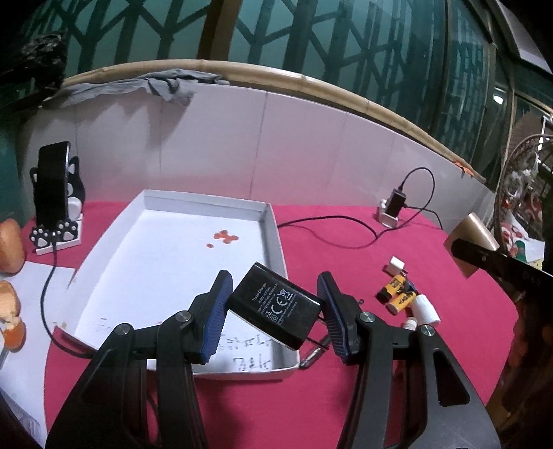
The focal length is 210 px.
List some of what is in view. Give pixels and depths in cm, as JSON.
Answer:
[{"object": "black charger", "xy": [275, 311], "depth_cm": 9.4}]

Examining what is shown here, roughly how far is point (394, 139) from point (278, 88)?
36.2 centimetres

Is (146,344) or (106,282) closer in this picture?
(146,344)

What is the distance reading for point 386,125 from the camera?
0.53m

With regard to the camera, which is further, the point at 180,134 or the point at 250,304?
the point at 180,134

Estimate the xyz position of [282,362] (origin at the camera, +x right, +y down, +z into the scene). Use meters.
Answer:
(0.009, 0.138, 0.184)

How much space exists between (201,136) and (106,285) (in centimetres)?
30.2

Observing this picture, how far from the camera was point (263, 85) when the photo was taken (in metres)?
0.37

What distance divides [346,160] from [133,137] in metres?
0.48

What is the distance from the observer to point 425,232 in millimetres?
540

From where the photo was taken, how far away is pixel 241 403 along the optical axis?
147mm

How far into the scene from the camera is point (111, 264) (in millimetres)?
235

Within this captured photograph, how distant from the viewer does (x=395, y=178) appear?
1.931ft

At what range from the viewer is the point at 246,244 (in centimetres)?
34.7

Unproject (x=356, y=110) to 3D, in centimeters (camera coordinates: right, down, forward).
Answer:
(21.8, -30.5, 46.8)

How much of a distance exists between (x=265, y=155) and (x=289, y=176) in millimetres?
77

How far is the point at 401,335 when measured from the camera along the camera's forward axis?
0.07 metres

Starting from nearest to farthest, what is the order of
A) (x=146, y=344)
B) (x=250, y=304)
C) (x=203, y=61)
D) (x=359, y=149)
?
1. (x=146, y=344)
2. (x=250, y=304)
3. (x=203, y=61)
4. (x=359, y=149)
